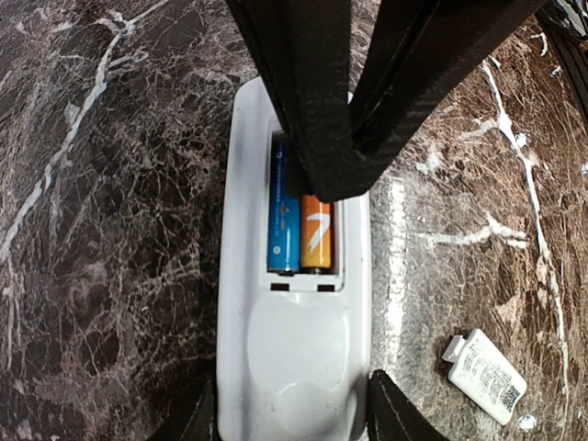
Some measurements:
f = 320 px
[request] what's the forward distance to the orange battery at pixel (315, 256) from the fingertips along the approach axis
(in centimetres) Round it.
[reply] 2
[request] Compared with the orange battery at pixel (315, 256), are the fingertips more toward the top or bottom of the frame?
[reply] bottom
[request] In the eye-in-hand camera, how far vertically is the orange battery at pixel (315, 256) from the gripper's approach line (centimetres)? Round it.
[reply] up 4
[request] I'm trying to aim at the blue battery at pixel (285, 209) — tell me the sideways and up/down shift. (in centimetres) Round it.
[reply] left 0; up 5
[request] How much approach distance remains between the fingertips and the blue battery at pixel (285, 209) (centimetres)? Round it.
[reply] 3
